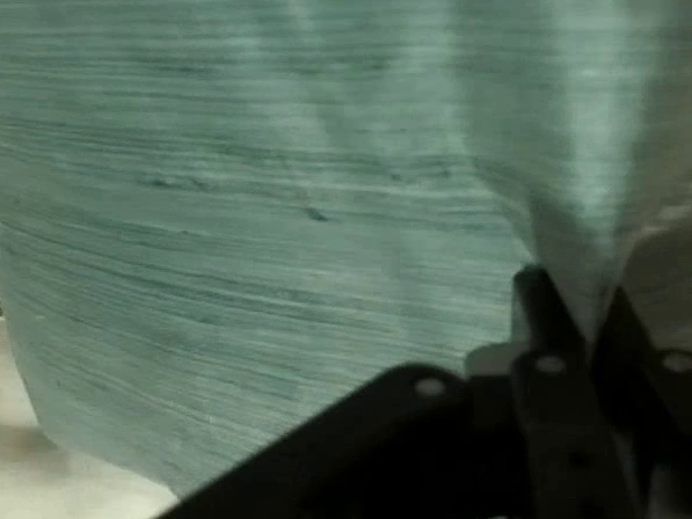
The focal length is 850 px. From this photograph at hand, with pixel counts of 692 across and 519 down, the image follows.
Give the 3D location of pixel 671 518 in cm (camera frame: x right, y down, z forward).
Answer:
(4.1, 3.2, 10.4)

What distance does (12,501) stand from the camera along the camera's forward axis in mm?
427

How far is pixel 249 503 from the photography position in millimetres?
99

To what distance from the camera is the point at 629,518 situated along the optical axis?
0.284 ft

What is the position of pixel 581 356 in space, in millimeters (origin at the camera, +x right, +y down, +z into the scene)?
(37, 15, 132)

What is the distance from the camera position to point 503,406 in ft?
0.41

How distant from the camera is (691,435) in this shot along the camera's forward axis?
0.10 meters

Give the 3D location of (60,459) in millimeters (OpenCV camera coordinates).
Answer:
(-141, 99, 435)

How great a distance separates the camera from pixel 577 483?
9.2 cm

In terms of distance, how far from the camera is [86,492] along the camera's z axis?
417 mm

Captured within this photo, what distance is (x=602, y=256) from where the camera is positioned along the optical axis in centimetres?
13.4

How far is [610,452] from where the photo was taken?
0.10m
